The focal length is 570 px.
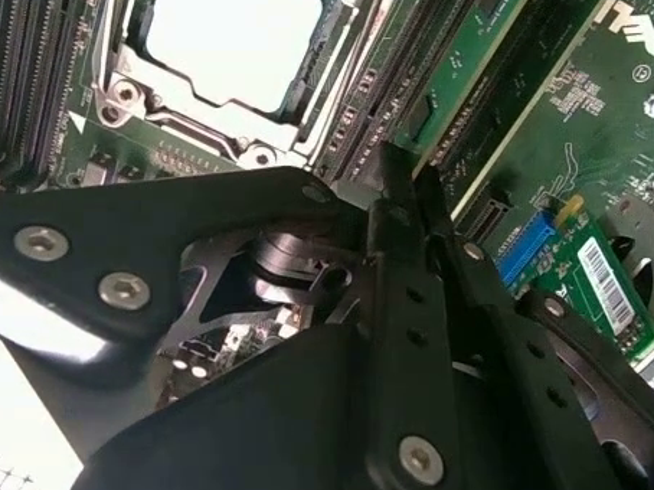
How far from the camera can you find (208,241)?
0.095 meters

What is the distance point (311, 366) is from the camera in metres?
0.082

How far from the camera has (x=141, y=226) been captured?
0.087 metres

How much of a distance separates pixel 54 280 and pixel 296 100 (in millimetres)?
112

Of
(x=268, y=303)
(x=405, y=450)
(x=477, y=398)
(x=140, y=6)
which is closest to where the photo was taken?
(x=405, y=450)

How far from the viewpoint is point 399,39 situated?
6.28 inches

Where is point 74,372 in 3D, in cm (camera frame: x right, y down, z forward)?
(-3.1, 1.6, 7.4)

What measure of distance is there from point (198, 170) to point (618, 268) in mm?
134

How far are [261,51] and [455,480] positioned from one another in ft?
0.431

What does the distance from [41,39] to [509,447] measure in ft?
0.579

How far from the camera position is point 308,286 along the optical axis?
0.380 feet

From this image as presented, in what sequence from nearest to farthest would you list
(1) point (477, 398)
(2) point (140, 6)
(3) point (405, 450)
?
(3) point (405, 450)
(1) point (477, 398)
(2) point (140, 6)

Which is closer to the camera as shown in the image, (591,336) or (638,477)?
(638,477)

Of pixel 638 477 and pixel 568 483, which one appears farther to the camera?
pixel 638 477

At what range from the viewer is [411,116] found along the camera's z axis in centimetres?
17.1

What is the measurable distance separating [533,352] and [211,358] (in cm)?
16.6

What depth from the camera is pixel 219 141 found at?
0.600 ft

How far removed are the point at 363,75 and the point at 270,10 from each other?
0.033 meters

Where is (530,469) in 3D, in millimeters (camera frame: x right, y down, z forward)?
(27, 29, 75)

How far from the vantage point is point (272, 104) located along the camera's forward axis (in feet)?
0.563

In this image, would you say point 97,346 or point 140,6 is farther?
point 140,6

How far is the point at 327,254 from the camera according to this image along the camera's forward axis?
11.5 centimetres

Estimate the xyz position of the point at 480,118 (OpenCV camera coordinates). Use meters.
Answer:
(0.045, -0.037, 0.164)
